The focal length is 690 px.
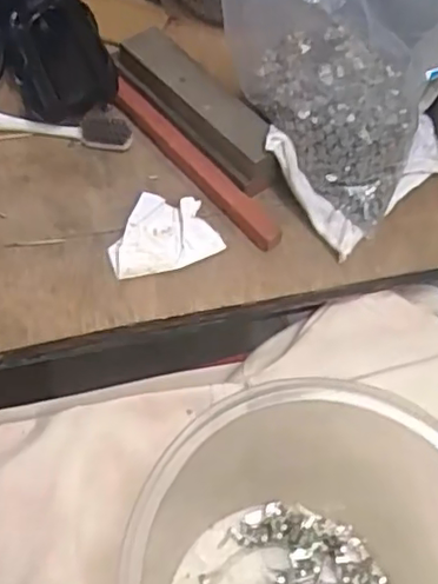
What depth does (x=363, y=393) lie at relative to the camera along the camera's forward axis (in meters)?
0.272

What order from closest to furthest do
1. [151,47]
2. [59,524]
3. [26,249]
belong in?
[59,524] < [26,249] < [151,47]

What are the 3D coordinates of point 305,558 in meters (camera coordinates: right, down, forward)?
(0.036, 0.111, 0.312)

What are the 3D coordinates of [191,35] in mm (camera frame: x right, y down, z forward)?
(-18, -166, 430)

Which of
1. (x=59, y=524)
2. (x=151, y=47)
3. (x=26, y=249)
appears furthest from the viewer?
(x=151, y=47)

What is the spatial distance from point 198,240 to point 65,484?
0.412 feet

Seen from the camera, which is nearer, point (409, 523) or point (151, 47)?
point (409, 523)

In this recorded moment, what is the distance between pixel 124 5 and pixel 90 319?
238 mm

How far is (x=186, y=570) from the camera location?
0.303 m

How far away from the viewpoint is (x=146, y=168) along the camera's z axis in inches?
14.45

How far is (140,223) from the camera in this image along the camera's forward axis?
1.099ft

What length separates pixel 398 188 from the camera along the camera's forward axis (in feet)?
1.213

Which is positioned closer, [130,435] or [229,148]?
[130,435]

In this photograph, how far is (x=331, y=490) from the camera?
32.4 centimetres

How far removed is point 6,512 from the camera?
0.294 m

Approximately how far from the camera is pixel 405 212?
0.368 metres

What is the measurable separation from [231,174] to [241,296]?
0.066 m

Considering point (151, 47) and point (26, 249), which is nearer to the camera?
point (26, 249)

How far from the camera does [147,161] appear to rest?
0.368 metres

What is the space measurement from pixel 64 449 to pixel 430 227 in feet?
0.698

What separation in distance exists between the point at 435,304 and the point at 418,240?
4.4cm

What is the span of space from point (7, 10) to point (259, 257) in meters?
0.224

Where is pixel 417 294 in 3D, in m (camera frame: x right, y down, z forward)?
(0.109, 0.000, 0.387)
